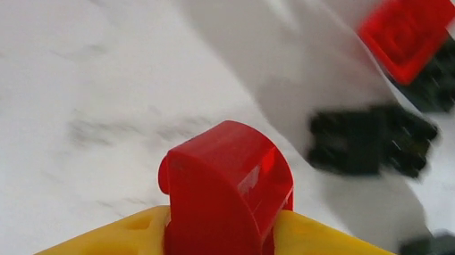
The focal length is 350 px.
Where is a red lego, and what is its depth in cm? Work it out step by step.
Location: (404, 31)
Edges: (385, 0), (436, 51)
Size in the image = √((436 − 385)² + (51 − 0)²) = 72 px
Real size ≈ 3.7 cm
Depth = focal length × real size ÷ size in the image = 350 × 3.7 ÷ 72 = 18.0 cm
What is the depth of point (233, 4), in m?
0.175
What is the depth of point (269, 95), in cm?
18.0
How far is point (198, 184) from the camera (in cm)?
7.0
